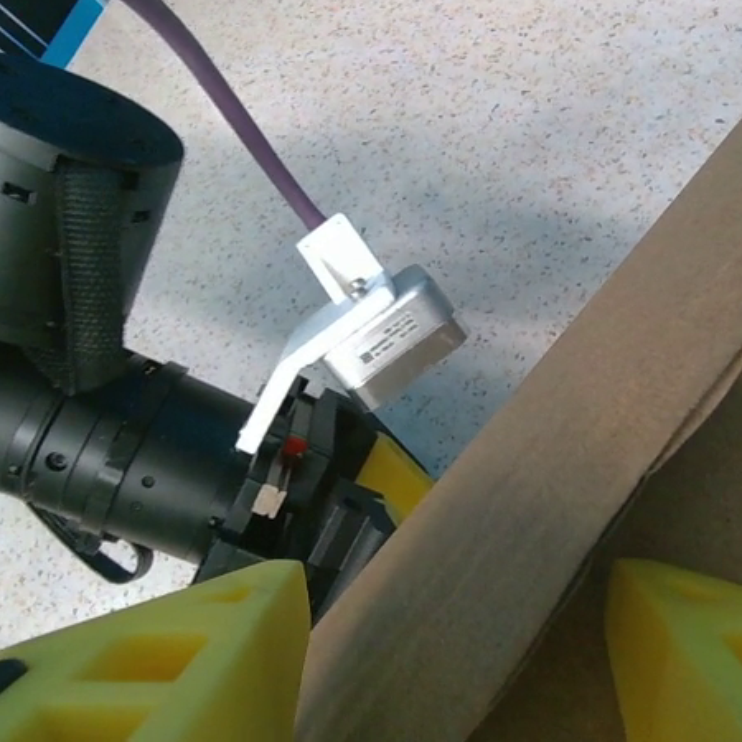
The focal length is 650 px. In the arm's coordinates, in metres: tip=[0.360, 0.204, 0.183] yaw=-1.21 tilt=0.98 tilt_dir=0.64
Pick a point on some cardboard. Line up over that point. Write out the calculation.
Cardboard: at (709, 328)
Where the gripper would land: (457, 592)
Gap right in the image ~ 0.040 m
Gap up in the image ~ 0.027 m
Image right, in the arm's axes = (cos(yaw), sin(yaw)) = (cos(-1.21), sin(-1.21)) = (0.353, -0.936)
Image up, in the arm's axes = (-sin(yaw), cos(yaw)) = (0.936, 0.353)
Move = gap right * image right + gap up * image up = 0.040 * (0.353, -0.936) + 0.027 * (0.936, 0.353) = (0.039, -0.028) m
Goal = tip + move = (0.360, 0.204) + (0.039, -0.028) = (0.399, 0.176) m
Length of the move = sqrt(0.039**2 + (-0.028)**2) = 0.048 m
Lined up already (within 0.02 m)? 0.048 >= 0.02, so no
